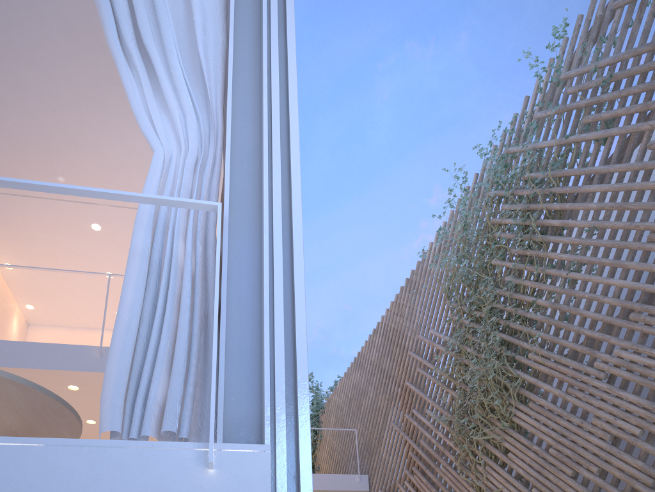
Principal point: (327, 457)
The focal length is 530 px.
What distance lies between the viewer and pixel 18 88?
258cm

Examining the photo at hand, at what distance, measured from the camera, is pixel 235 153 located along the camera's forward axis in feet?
3.96

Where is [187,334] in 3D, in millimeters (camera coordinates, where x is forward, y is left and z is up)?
(1038, 276, 244)

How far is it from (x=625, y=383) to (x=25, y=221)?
11.8ft

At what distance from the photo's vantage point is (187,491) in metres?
0.83

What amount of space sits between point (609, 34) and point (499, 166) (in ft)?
2.73

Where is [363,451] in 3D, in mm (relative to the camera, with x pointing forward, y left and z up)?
(5425, -366, 62)

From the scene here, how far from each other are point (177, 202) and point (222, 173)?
241 cm

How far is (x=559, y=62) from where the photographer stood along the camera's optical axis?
9.55 feet

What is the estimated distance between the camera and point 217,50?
137 cm

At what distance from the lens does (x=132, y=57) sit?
1305 mm

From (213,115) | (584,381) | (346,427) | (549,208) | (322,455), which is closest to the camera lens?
(213,115)

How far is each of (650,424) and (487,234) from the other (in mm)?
1786

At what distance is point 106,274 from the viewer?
3047mm

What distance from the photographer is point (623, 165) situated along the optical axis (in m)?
2.35

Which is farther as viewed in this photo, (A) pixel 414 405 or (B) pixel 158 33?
(A) pixel 414 405

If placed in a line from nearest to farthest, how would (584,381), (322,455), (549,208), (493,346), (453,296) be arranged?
1. (584,381)
2. (549,208)
3. (493,346)
4. (453,296)
5. (322,455)

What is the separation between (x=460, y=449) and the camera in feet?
11.1

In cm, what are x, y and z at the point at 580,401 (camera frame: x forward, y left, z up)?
(251, -121, 27)

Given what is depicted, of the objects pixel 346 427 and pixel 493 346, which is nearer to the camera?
pixel 493 346

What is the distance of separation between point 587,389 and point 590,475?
0.40 meters

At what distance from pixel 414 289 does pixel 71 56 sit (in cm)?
282

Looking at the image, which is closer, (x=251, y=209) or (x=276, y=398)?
(x=276, y=398)
